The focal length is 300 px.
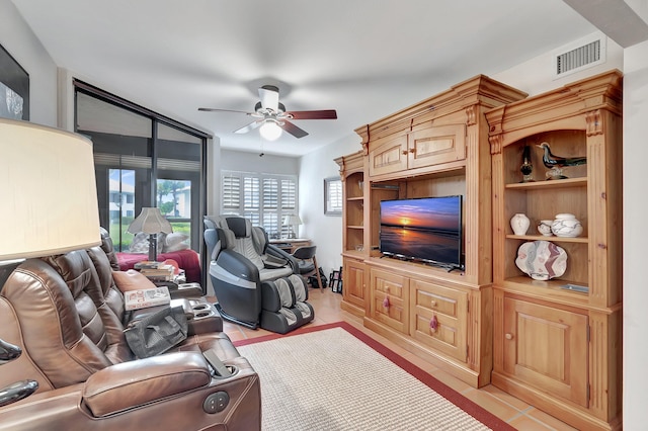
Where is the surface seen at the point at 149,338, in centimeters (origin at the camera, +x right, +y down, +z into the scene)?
(-98, 69, 171)

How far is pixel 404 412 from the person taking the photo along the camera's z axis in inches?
76.3

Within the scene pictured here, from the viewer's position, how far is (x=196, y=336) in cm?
199

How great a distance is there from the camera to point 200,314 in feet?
7.01

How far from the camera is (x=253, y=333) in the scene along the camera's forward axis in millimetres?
3250

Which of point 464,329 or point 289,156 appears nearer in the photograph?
point 464,329

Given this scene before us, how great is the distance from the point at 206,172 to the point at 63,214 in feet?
13.9

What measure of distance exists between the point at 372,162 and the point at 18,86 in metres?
2.83

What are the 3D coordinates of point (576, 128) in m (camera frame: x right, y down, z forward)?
(1.56, -0.54, 1.88)

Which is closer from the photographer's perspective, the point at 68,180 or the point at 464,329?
the point at 68,180

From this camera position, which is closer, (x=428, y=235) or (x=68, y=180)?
(x=68, y=180)

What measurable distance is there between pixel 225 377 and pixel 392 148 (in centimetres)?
253

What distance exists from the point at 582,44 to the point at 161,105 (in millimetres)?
3960

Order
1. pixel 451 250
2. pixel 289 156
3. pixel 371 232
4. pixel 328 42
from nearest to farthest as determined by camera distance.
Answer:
pixel 328 42 → pixel 451 250 → pixel 371 232 → pixel 289 156

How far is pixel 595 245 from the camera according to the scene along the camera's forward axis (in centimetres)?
177

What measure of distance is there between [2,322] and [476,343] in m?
2.59

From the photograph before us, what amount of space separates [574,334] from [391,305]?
1.49 m

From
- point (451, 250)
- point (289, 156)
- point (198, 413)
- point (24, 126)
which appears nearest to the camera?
point (24, 126)

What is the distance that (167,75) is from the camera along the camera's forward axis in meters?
2.72

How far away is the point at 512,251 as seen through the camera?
231cm

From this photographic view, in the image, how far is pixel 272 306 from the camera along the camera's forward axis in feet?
10.8

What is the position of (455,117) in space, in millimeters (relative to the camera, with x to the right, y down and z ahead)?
(1035, -772, 2400)

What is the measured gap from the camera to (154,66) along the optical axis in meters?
2.55
